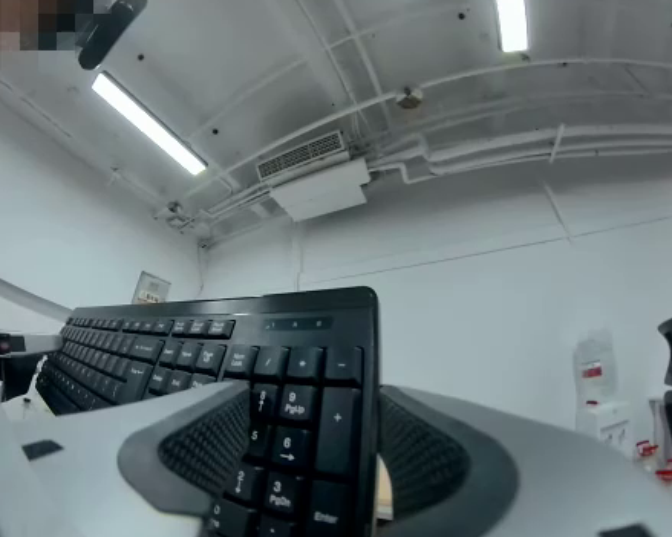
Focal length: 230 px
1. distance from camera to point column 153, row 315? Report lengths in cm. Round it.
13 cm
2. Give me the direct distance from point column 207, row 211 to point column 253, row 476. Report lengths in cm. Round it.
313 cm
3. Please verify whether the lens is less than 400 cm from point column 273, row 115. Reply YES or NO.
YES
